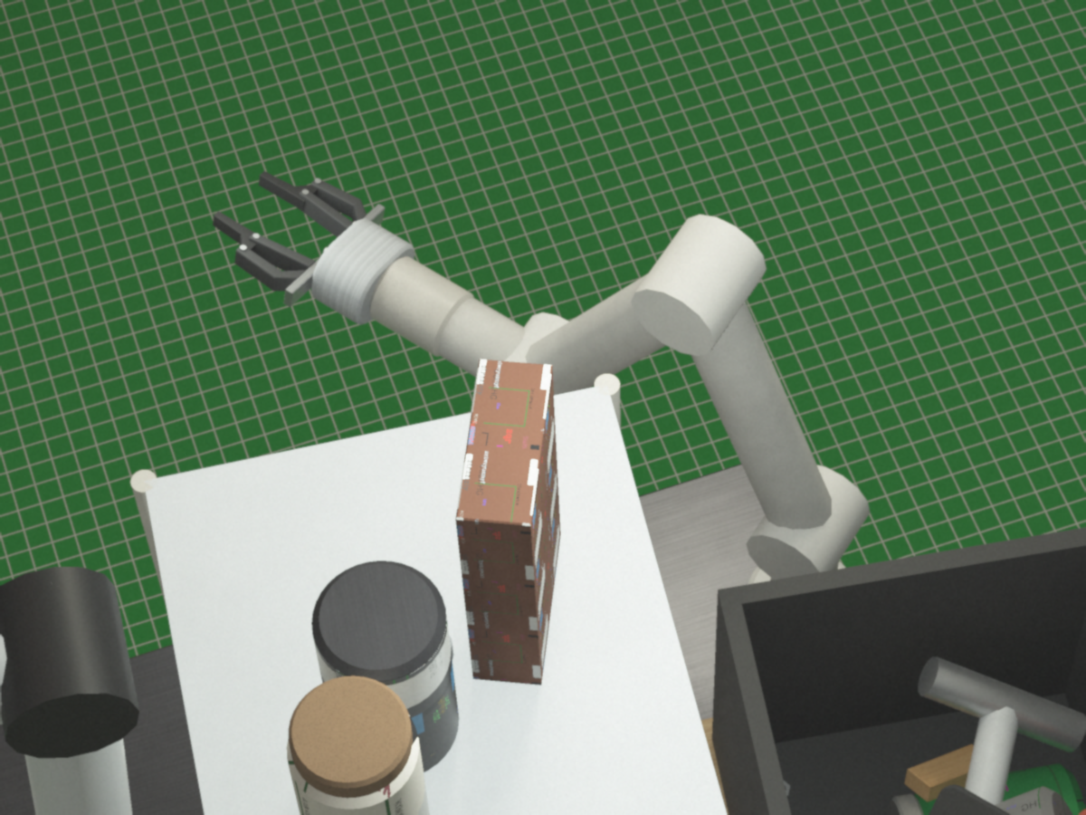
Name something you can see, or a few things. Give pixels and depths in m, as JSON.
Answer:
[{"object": "hammer", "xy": [998, 721], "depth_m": 1.991}, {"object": "can", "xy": [392, 644], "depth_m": 1.497}]

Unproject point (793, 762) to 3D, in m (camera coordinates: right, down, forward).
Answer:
(0.172, 0.244, 2.128)

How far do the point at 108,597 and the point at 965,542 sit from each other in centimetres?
184.9

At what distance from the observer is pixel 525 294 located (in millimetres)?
3466

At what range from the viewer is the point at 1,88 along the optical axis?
363.9 centimetres

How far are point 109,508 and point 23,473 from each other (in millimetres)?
107

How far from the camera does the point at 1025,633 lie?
2.057 m

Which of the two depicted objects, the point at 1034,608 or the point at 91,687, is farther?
the point at 1034,608

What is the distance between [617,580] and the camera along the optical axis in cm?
165.0

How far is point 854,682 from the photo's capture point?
207.5cm

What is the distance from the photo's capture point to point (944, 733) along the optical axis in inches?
84.11

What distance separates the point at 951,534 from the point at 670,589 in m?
1.140

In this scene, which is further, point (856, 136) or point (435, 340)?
point (856, 136)

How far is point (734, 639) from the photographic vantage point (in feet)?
6.352

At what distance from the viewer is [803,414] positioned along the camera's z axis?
337.4cm

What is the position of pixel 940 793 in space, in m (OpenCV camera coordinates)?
(0.249, 0.242, 1.941)

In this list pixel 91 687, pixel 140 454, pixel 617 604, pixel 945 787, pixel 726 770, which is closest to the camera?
pixel 91 687

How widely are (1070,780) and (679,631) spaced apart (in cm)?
30.5
